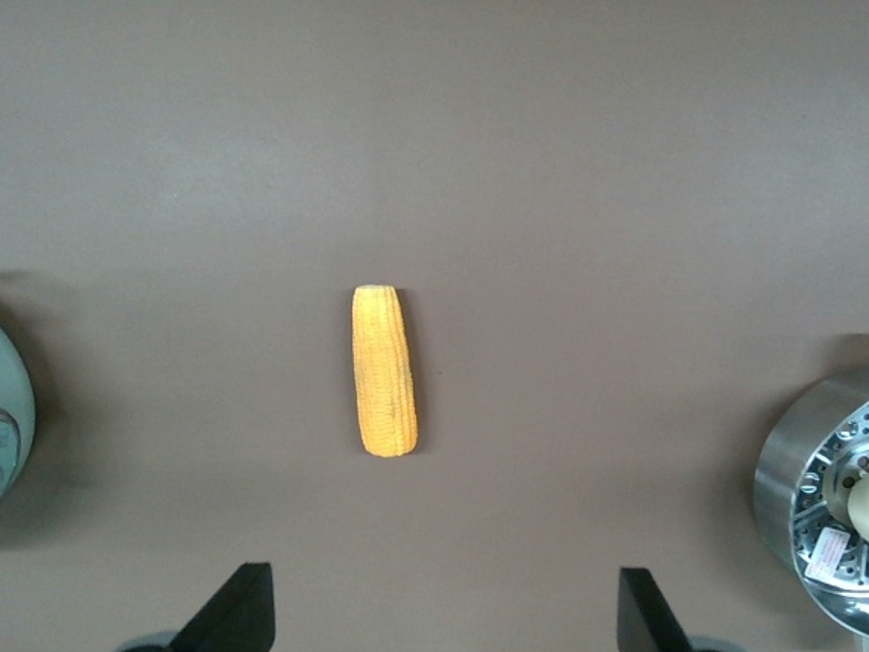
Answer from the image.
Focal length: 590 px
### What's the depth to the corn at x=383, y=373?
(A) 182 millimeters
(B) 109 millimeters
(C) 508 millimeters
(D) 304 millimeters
C

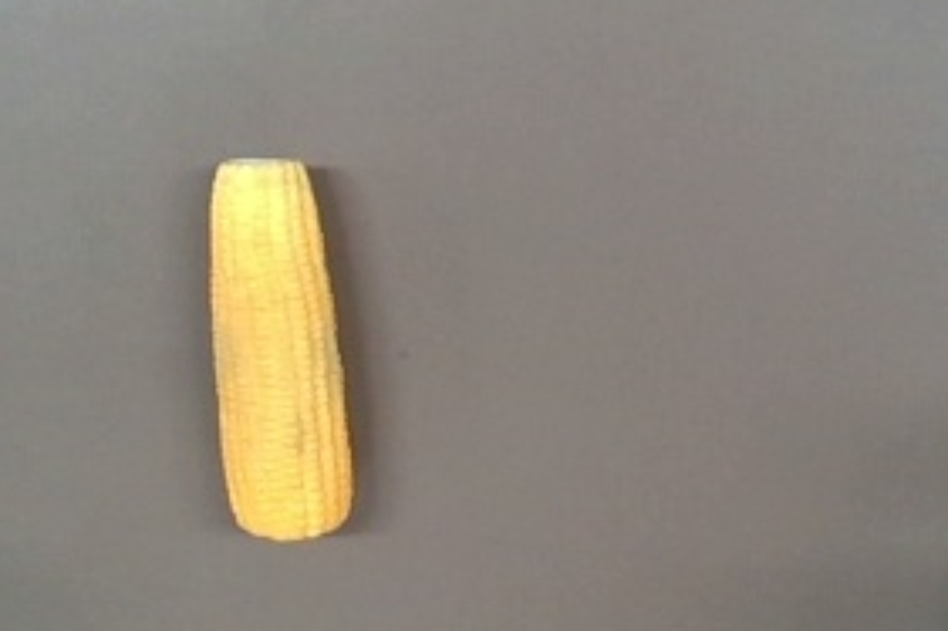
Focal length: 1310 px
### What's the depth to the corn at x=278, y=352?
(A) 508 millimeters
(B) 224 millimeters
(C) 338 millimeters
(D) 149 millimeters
A

